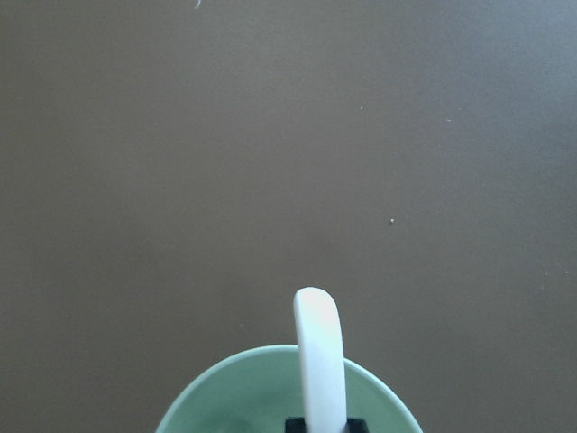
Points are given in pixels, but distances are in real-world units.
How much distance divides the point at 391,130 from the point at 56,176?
22.9 centimetres

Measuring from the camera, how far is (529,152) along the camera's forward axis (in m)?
0.262

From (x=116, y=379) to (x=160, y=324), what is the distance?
0.040 metres

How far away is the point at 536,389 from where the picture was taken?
22.8 centimetres

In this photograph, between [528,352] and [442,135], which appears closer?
[528,352]

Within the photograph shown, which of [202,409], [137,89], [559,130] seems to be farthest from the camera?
[137,89]

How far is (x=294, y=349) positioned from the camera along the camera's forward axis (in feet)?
0.669

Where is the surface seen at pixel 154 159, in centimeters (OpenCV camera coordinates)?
(-9.2, -3.8, 28.3)

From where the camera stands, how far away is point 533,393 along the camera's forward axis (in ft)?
0.746

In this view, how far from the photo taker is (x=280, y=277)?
256 mm

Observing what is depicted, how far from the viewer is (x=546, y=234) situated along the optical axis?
0.248 meters

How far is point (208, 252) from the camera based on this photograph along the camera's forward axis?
0.867 ft

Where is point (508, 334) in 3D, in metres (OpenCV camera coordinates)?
(0.124, 0.068, 0.236)

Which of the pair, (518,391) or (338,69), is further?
(338,69)

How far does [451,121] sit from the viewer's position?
0.271 meters

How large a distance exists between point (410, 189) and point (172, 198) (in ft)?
0.505

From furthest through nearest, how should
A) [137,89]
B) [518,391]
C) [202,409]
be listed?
[137,89] > [518,391] > [202,409]

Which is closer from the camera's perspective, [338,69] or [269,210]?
[269,210]

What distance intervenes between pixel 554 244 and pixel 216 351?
0.210 metres

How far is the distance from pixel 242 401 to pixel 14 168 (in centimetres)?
22.4

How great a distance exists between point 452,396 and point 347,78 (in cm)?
20.8

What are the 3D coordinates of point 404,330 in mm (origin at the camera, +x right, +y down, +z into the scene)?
(67, 67, 242)

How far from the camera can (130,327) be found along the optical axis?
10.09 inches
